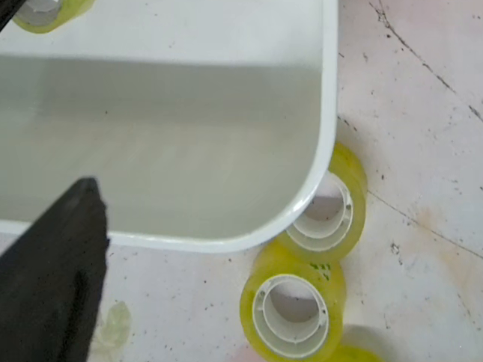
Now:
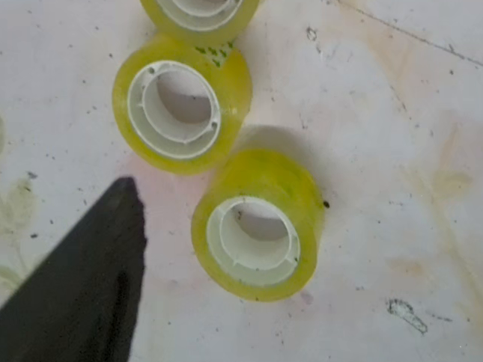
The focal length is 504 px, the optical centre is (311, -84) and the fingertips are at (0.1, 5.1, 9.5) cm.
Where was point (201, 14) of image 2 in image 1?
[316, 236]
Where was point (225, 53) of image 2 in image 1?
[331, 267]
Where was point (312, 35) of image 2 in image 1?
[395, 250]
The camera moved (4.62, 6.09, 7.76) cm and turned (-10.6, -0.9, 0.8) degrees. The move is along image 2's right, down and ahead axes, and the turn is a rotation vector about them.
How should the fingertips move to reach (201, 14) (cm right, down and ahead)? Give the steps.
Same point in image 1: (316, 236)
Lens distortion: small
Without the rotation = (316, 236) rotated by (10.6, 0.9, -0.8) degrees = (327, 118)
Disparity in x = 327 - 201 = 126 px
Pixels from centre = 327 - 311 = 16 px
Depth = (focal length * move right - pixels from centre * move ahead) / disparity = (504 * 4.62 - 16 * 7.76) / 126 = (2328.48 - 124.16) / 126 = 2204.32 / 126 = 17.5 cm
Right of the camera ≈ -3.8 cm
Down from the camera ≈ 3.2 cm
Offset = (right, down, depth) - fingertips = (-3.8, 3.2, 17.5) - (0.1, 5.1, 9.5) = (-3.9, -1.9, 8.0) cm
Between the fingers? no
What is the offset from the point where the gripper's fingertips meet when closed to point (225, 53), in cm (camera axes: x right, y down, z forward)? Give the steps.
Same point in image 1: (331, 267)
Lens distortion: small
Without the rotation = (331, 267) rotated by (10.6, 0.9, -0.8) degrees = (340, 143)
Disparity in x = 340 - 225 = 115 px
Pixels from centre = 340 - 311 = 29 px
Depth = (focal length * move right - pixels from centre * move ahead) / disparity = (504 * 4.62 - 29 * 7.76) / 115 = (2328.48 - 225.04) / 115 = 2103.44 / 115 = 18.3 cm
Right of the camera ≈ -3.1 cm
Down from the camera ≈ 4.6 cm
Offset = (right, down, depth) - fingertips = (-3.1, 4.6, 18.3) - (0.1, 5.1, 9.5) = (-3.2, -0.5, 8.8) cm
Between the fingers? no
